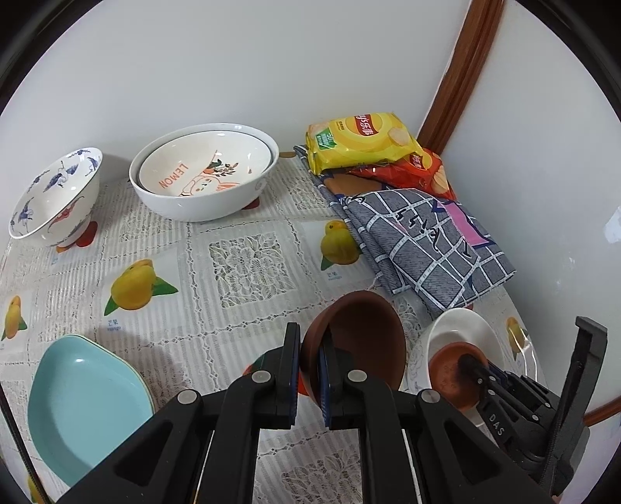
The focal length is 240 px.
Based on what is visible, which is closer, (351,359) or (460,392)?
(351,359)

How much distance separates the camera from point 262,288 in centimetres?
24.1

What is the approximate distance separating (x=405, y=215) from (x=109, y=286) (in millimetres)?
373

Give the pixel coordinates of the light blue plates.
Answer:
(85, 392)

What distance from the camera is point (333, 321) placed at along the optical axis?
13.5 centimetres

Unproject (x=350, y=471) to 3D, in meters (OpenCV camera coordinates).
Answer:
(0.039, 0.178, 0.153)

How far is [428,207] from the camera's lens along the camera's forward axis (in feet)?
1.018

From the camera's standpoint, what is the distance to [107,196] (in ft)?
0.880

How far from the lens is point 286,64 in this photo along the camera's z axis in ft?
0.905

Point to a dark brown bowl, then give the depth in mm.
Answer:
(365, 333), 133 mm

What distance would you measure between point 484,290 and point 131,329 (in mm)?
448

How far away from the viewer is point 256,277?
0.248 metres

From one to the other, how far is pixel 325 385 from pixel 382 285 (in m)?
0.212

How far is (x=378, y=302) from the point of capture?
0.127 metres

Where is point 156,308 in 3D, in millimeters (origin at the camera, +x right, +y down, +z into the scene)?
(-149, 38, 202)

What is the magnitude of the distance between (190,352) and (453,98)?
0.688m

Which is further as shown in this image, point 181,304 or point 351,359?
point 181,304

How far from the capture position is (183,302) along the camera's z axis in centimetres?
21.3

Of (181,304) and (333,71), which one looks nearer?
(181,304)
